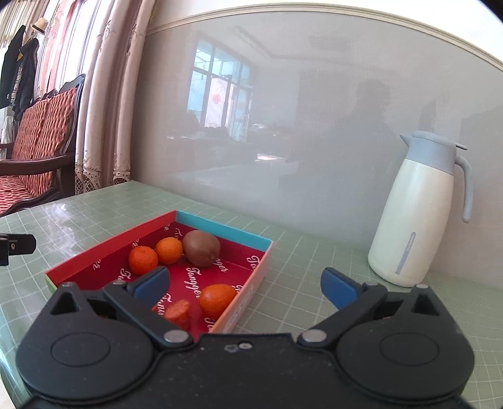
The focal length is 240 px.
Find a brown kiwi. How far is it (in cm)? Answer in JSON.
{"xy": [201, 249], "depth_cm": 31.6}
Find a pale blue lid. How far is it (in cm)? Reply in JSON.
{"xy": [430, 152], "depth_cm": 28.0}
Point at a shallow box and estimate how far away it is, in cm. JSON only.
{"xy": [223, 228], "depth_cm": 34.6}
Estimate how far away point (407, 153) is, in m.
0.33
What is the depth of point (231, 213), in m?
0.55
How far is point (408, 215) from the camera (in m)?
0.32
